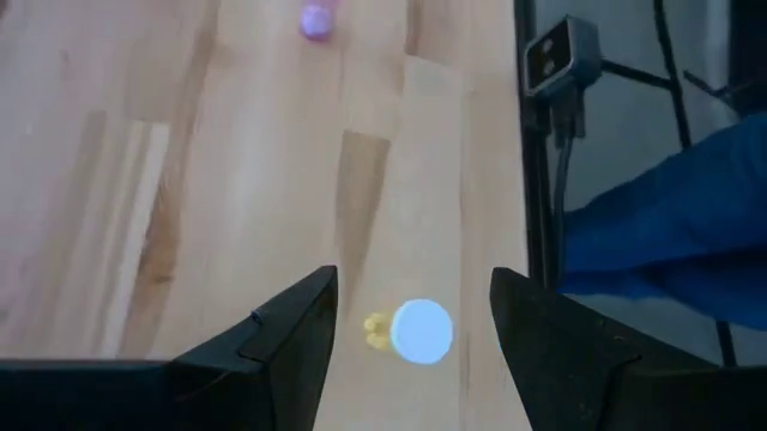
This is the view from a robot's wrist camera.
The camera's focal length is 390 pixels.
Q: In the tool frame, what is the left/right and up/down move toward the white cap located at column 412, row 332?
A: right 1 millimetre, down 43 millimetres
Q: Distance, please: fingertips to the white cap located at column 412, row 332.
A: around 57 millimetres
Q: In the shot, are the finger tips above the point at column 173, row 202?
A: no
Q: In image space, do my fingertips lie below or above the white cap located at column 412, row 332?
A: above
